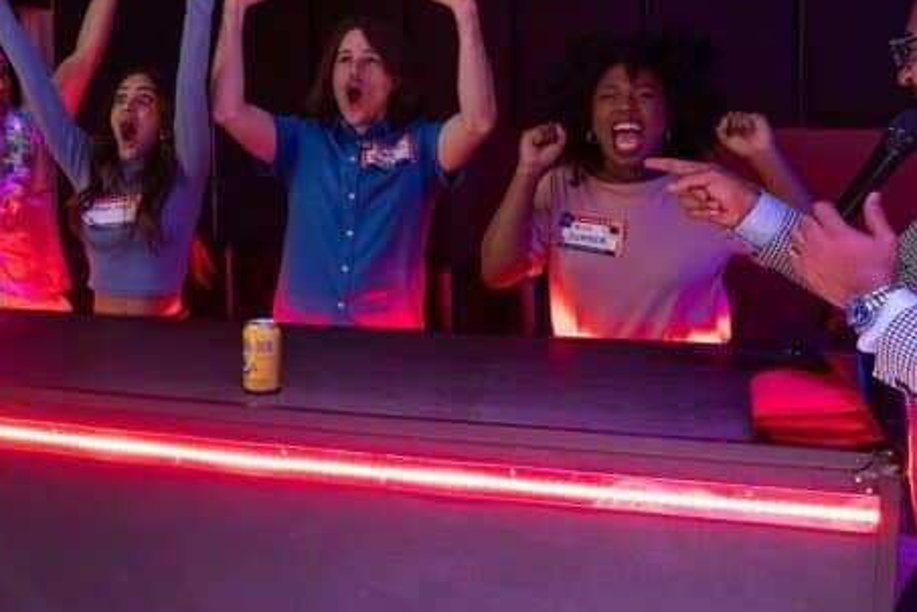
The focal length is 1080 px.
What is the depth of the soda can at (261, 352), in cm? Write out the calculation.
Endpoints: (262, 318), (261, 395)
Physical size ≈ 12.7 cm
Size in pixels = √((262 − 261)² + (395 − 318)²) = 77 px
Distance = focal length × physical size / size in pixels = 1080 × 12.7 / 77 = 178.1 cm
